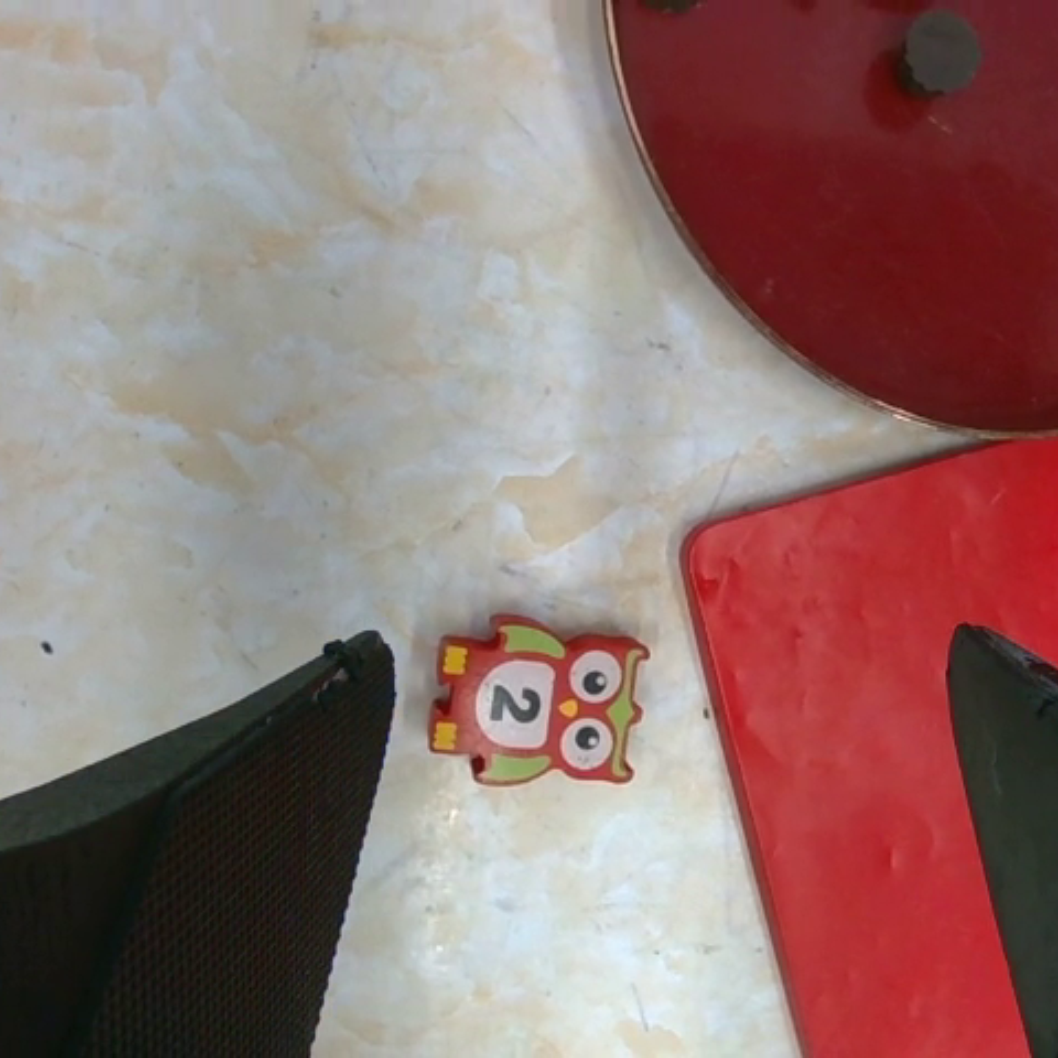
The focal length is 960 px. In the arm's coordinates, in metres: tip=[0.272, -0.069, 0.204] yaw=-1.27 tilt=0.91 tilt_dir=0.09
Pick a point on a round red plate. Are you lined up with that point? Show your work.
Round red plate: pixel (1001, 247)
Going straight down, the gripper lands at: (528, 591)
Error right in the image ≈ 0.181 m
Error up in the image ≈ 0.132 m
Image right, in the arm's axes = (cos(yaw), sin(yaw)) = (cos(-1.27), sin(-1.27)) = (0.296, -0.955)
Image up, in the arm's axes = (-sin(yaw), cos(yaw)) = (0.955, 0.296)
Move = error right * image right + error up * image up = 0.181 * (0.296, -0.955) + 0.132 * (0.955, 0.296) = (0.180, -0.134) m
Target = tip + move = (0.272, -0.069) + (0.180, -0.134) = (0.452, -0.203) m
Length of the move = sqrt(0.180^2 + (-0.134)^2) = 0.224 m
Lined up (within 0.02 m)? 0.224 >= 0.02, so no
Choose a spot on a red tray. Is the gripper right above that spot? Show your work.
Red tray: pixel (1008, 538)
Going straight down, the gripper lands at: (528, 591)
Error right in the image ≈ 0.185 m
Error up in the image ≈ 0.019 m
Image right, in the arm's axes = (cos(yaw), sin(yaw)) = (cos(-1.27), sin(-1.27)) = (0.296, -0.955)
Image up, in the arm's axes = (-sin(yaw), cos(yaw)) = (0.955, 0.296)
Move = error right * image right + error up * image up = 0.185 * (0.296, -0.955) + 0.019 * (0.955, 0.296) = (0.073, -0.171) m
Target = tip + move = (0.272, -0.069) + (0.073, -0.171) = (0.345, -0.240) m
Length of the move = sqrt(0.073^2 + (-0.171)^2) = 0.186 m
Lined up (within 0.02 m)? 0.186 >= 0.02, so no
